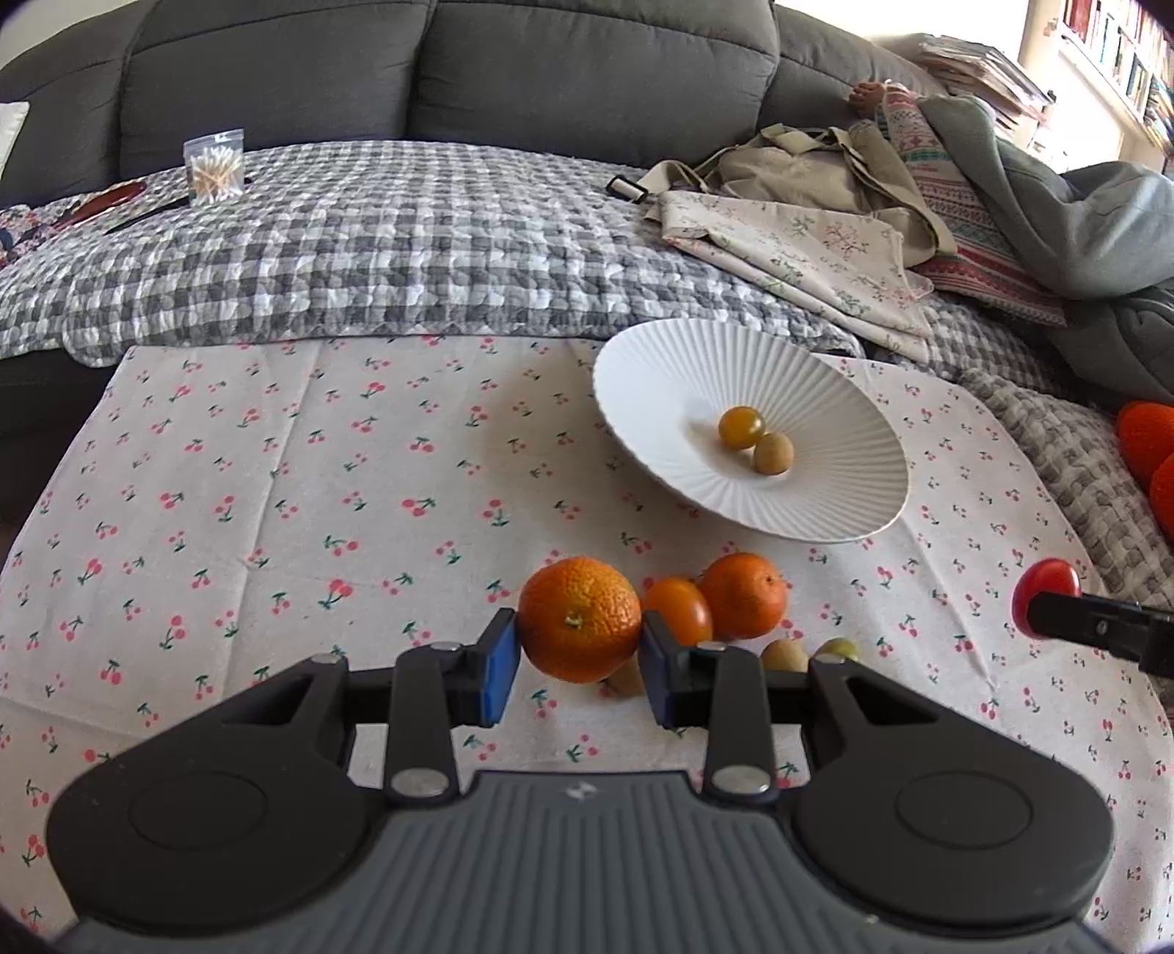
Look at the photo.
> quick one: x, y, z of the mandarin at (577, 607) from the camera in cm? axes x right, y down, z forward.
(-0.1, 2.9, 13.8)
